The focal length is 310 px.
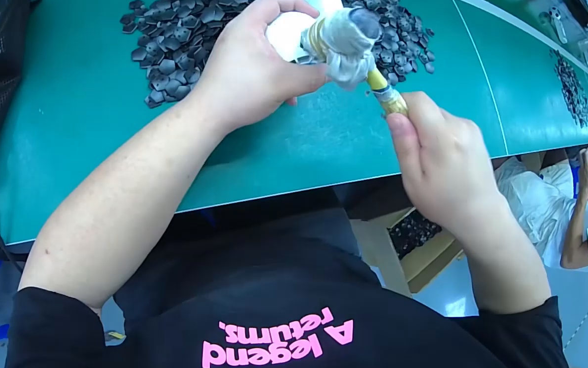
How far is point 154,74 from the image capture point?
0.291 m

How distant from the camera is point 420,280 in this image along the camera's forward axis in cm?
90.9

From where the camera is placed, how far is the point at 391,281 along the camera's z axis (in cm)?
85.8

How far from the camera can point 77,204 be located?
198mm

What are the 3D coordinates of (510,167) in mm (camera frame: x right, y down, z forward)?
(854, -80, 969)

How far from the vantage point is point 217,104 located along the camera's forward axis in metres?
0.220

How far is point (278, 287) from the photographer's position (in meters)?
0.306

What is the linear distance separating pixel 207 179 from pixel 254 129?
76 mm

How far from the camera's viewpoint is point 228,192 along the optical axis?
0.310 metres

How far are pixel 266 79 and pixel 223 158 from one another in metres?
0.122

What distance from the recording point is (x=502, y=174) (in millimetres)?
1002

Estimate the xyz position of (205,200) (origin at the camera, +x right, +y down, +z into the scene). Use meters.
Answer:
(-0.090, 0.017, 0.302)

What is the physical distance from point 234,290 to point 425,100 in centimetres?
26.0

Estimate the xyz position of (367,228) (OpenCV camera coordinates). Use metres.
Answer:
(0.226, 0.131, 0.900)

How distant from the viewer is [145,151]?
0.688 feet
